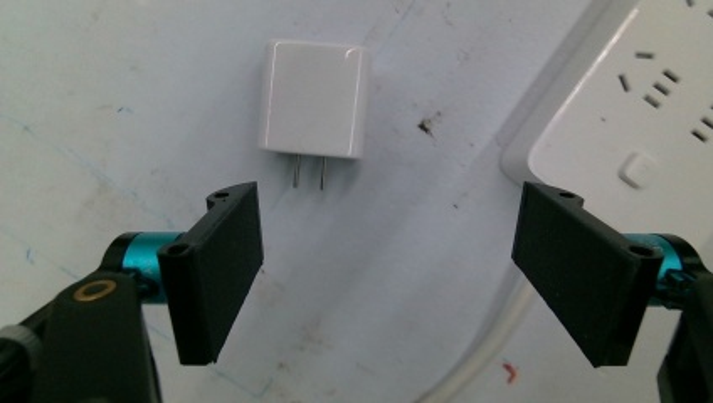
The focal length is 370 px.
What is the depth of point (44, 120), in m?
0.191
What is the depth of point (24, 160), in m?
0.192
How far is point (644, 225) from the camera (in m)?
0.159
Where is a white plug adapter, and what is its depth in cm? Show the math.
Position in the image: (315, 71)
Edge pixels: (263, 110), (363, 119)
Apparent span = sqrt((363 - 263)^2 + (119 - 110)^2) = 100 px
True span: about 4.5 cm
Depth = focal length * true span / apparent span = 370 * 4.5 / 100 = 16.6 cm
